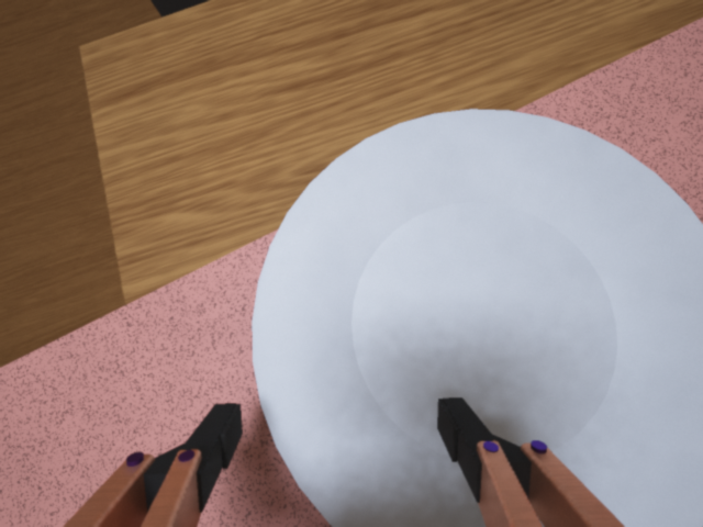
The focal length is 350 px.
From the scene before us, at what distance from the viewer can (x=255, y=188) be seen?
20.5 centimetres

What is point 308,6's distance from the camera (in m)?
0.230

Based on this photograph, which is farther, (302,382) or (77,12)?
(77,12)

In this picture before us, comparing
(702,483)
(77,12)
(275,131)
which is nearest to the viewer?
(702,483)

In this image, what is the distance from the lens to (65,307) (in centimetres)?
113.5

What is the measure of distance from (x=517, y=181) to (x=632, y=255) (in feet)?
0.208

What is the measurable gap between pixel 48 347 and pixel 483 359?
231mm

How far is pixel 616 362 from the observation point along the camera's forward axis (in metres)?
0.165

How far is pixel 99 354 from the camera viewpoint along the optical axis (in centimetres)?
19.0

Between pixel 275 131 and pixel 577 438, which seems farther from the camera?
pixel 275 131

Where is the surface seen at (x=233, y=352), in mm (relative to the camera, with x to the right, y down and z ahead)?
(-62, 47, 185)

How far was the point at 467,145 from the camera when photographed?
18.6 cm

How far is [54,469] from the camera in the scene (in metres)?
0.179

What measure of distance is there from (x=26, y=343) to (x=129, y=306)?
4.311 feet

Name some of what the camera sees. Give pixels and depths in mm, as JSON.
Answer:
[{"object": "plate", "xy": [488, 314], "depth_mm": 175}]

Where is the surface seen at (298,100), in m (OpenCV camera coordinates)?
(-0.032, -0.099, 0.215)

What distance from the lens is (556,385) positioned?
165 millimetres

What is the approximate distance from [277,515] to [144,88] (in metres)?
0.258
